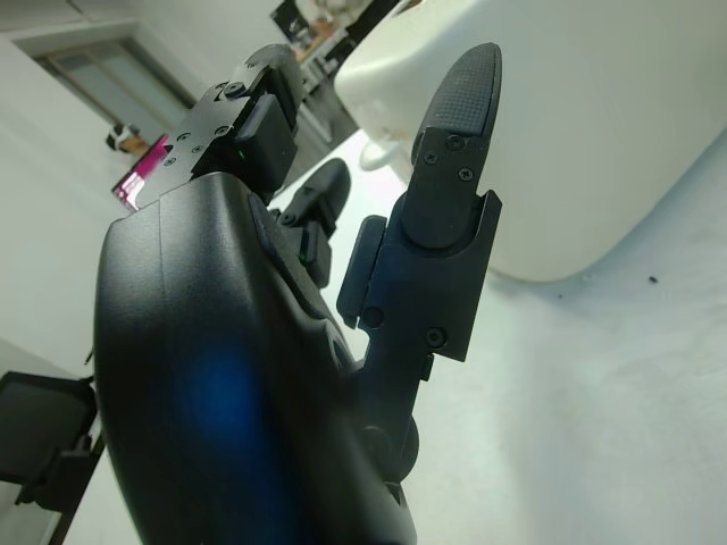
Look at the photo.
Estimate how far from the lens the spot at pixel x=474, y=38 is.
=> 116 millimeters
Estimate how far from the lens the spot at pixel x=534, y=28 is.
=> 117 millimeters
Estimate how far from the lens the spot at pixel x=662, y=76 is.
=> 137 millimeters
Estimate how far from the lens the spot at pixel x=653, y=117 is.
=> 144 millimeters
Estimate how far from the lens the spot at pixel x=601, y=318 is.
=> 161 millimeters
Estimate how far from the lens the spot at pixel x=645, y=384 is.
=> 135 millimeters
